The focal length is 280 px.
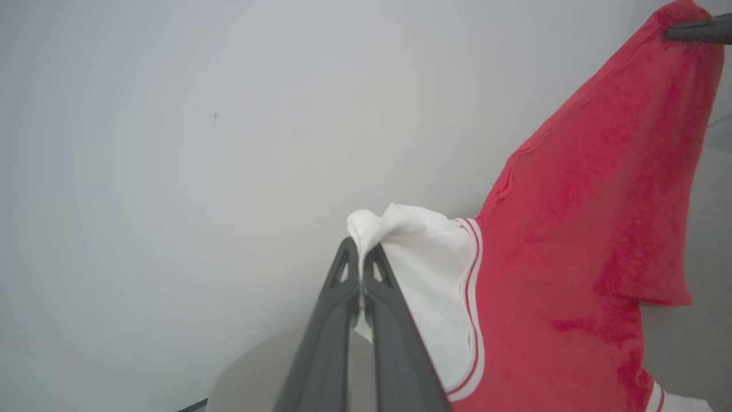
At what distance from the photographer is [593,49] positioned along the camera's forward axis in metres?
0.471
